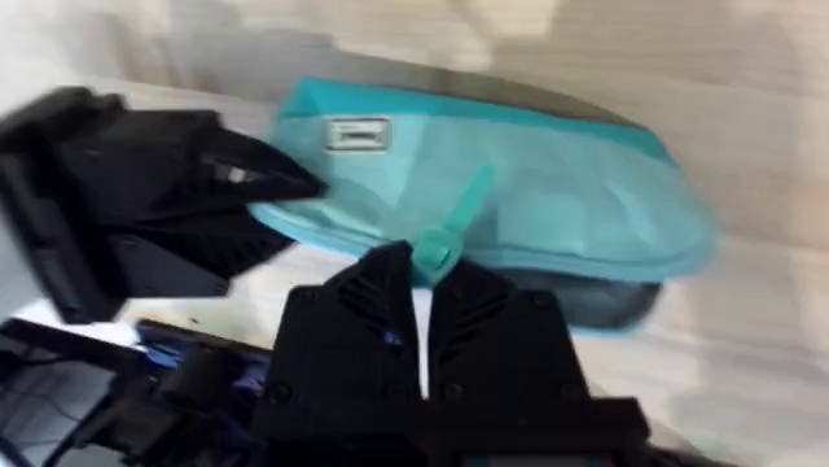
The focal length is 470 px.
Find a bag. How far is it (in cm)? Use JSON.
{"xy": [569, 195], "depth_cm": 21.9}
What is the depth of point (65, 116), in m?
0.216
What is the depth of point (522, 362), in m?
0.123
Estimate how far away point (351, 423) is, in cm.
10.2
